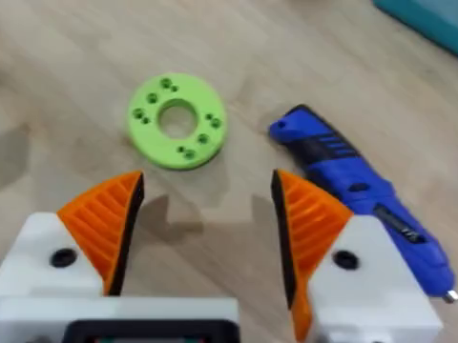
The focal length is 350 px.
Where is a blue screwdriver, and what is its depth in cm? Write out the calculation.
Pixel: (361, 201)
Opposite edges: (283, 117), (454, 281)
Span in the image = √((454 − 283)² + (281 − 117)²) = 237 px
Real span ≈ 18.7 cm
Depth = focal length × real span ÷ span in the image = 350 × 18.7 ÷ 237 = 27.6 cm
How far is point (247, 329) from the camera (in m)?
0.306
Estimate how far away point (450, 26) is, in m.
0.352
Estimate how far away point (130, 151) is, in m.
0.323
